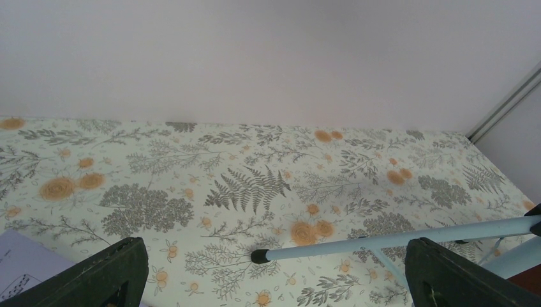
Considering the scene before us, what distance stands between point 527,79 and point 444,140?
0.24 metres

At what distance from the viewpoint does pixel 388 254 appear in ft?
1.49

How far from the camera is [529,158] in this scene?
72.3 centimetres

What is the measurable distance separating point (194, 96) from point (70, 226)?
0.918ft

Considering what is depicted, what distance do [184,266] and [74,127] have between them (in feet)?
1.02

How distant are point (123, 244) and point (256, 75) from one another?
1.509ft

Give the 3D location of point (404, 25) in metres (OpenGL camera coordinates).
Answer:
(0.249, 0.237, -0.511)

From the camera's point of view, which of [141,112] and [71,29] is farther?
[141,112]

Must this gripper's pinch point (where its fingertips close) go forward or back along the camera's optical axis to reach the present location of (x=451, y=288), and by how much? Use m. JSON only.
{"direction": "back", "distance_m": 0.024}

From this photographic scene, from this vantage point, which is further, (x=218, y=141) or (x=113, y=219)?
(x=218, y=141)

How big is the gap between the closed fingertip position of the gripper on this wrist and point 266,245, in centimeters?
33.1

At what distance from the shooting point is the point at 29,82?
0.42 meters

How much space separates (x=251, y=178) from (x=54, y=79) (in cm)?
34.8

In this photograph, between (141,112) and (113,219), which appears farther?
(141,112)

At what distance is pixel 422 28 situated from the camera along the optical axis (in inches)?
20.69

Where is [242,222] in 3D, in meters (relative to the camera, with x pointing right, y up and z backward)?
(-0.045, -0.108, -0.426)

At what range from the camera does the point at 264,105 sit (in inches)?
22.33

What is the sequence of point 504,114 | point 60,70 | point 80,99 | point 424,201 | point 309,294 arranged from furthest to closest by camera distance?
point 504,114
point 424,201
point 80,99
point 60,70
point 309,294

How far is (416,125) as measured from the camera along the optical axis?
0.75m

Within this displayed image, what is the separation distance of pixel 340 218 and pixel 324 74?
0.28 meters

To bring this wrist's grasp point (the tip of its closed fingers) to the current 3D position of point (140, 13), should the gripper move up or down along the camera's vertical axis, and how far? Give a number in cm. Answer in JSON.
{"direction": "up", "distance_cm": 23.2}

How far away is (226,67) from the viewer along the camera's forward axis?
0.48m

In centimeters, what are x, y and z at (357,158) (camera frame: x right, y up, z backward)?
(19.0, -1.4, -61.0)

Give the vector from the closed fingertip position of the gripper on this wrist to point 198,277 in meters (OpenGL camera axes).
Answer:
(-0.096, -0.126, -0.259)

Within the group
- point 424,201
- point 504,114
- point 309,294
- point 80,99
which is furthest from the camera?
point 504,114

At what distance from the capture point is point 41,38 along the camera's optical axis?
379mm

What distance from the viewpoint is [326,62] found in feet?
1.74
